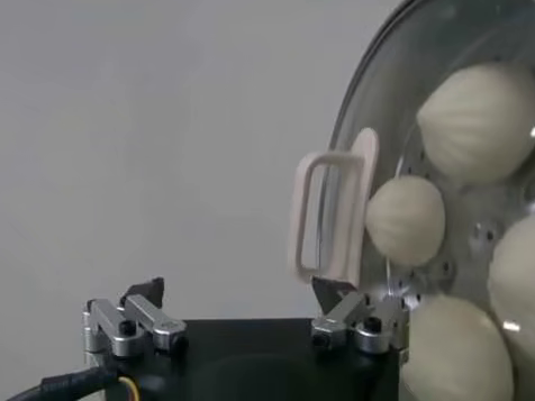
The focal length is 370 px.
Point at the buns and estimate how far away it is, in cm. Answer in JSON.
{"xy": [482, 122], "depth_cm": 22.0}
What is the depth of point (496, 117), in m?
0.216
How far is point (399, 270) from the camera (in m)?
0.352
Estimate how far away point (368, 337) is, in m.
0.151
